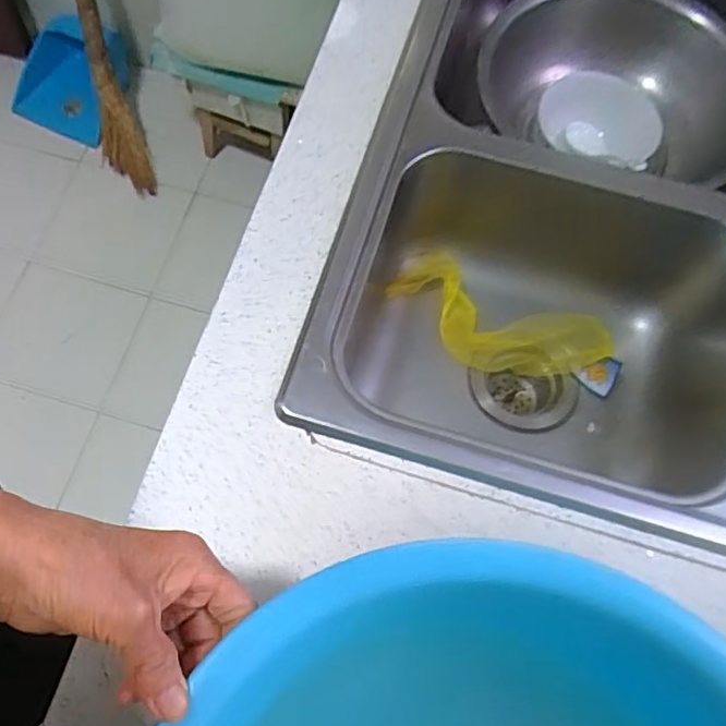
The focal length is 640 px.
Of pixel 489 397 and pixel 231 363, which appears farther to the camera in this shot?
pixel 489 397

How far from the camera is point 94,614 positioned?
262 millimetres

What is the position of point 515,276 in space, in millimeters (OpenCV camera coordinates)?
(151, -81, 702)

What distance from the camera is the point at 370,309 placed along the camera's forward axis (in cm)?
67.6

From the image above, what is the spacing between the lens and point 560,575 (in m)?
0.328

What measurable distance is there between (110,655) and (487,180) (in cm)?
51.6

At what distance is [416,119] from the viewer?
61.3 centimetres

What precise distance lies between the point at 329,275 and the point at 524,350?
230 mm

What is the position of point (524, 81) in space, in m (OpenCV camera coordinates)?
(0.182, -0.319, 0.846)

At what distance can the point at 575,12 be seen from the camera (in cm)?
84.4

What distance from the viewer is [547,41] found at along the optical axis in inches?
32.82

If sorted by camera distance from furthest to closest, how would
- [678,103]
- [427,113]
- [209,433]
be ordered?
[678,103], [427,113], [209,433]

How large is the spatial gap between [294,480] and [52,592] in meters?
0.218

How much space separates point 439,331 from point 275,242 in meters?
0.215

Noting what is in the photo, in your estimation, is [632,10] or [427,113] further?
[632,10]

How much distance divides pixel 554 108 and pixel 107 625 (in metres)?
0.758

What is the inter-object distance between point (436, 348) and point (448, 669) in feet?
1.211

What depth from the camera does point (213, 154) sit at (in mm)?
1607

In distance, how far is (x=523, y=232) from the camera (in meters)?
0.678

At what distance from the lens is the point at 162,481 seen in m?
0.439

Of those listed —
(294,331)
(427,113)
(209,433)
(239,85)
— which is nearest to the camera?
(209,433)

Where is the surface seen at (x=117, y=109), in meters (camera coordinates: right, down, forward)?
(-0.553, -0.545, 1.480)
